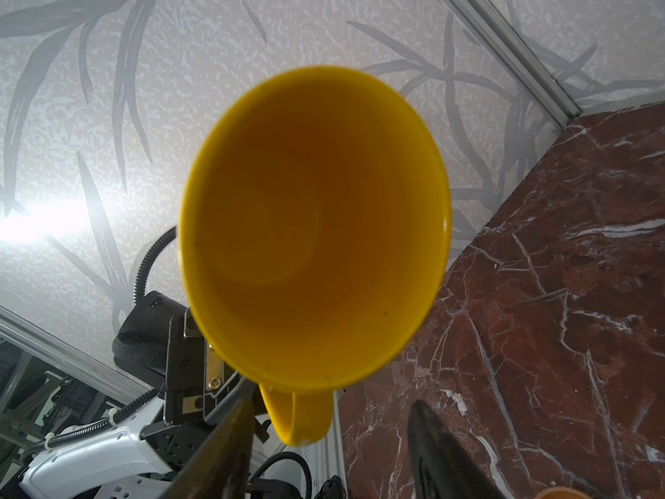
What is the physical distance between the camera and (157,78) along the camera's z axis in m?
0.51

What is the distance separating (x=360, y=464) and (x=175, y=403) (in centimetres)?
41.4

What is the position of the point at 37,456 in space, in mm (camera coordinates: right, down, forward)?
(-335, 220, 307)

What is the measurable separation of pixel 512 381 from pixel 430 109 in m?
0.47

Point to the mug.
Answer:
(313,225)

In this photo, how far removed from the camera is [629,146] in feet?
1.31

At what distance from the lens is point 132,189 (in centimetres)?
55.6

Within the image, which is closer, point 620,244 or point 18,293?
point 620,244

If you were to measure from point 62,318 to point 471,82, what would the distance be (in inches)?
38.69

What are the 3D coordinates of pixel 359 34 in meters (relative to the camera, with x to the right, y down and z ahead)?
(0.050, -0.373, 0.523)

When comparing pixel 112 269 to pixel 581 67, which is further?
pixel 112 269

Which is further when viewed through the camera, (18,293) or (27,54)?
(18,293)

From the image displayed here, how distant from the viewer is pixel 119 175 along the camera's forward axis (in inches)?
21.54

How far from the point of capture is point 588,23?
1.389ft

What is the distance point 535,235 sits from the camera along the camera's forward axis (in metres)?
0.44

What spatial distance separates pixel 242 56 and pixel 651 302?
0.66 metres

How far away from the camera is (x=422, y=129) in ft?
0.27

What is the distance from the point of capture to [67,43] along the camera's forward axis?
48.7 cm
